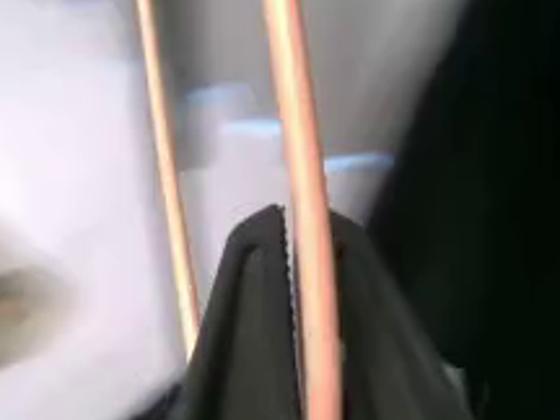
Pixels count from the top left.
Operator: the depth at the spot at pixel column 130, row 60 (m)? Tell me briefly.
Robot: 1.91 m from the camera.
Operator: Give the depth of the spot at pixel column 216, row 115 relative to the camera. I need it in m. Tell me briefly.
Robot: It's roughly 1.77 m from the lens.
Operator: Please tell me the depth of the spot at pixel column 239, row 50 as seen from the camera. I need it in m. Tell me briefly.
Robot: I'd estimate 1.69 m.
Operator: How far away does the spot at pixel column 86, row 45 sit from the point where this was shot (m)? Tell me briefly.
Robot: About 1.95 m from the camera.
